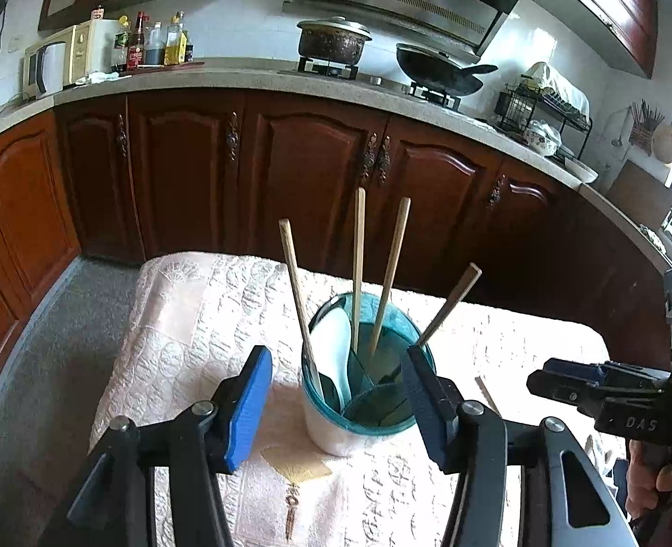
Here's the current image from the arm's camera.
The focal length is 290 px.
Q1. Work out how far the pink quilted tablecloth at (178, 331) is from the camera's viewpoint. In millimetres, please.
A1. 316 millimetres

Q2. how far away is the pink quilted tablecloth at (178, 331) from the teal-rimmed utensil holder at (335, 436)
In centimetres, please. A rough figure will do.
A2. 23 centimetres

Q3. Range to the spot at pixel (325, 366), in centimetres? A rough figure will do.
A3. 24 centimetres

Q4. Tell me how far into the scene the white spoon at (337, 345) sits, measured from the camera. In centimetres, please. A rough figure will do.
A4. 25 centimetres

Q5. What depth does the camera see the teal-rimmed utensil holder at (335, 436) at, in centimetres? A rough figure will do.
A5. 22 centimetres

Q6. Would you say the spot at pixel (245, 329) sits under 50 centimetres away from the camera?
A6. Yes

